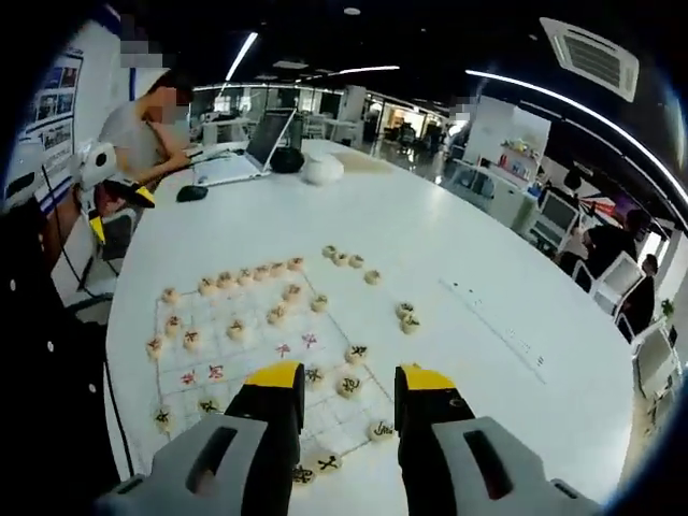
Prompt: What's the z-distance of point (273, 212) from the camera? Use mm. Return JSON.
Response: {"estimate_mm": 514}

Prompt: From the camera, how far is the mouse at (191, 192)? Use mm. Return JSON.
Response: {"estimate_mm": 505}

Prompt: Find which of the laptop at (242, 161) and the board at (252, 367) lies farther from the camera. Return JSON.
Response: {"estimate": "laptop"}

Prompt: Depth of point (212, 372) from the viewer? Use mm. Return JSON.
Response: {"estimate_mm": 199}

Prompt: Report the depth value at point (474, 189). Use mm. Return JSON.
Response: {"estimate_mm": 3420}

